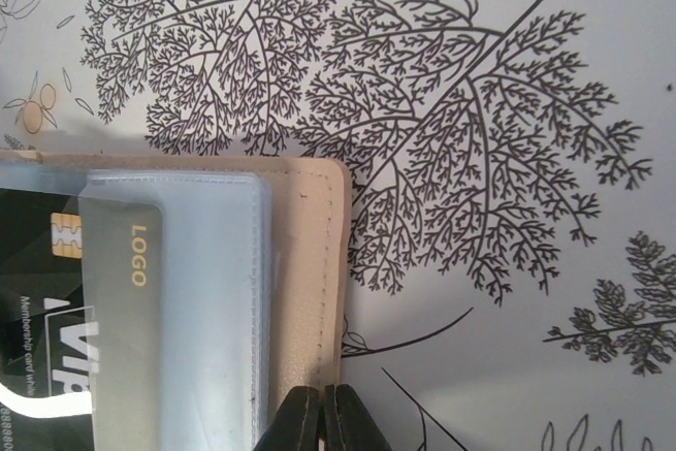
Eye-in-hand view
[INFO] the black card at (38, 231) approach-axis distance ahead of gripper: 0.03 m
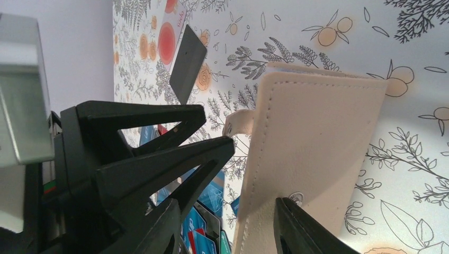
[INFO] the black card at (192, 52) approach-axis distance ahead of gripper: 0.19 m
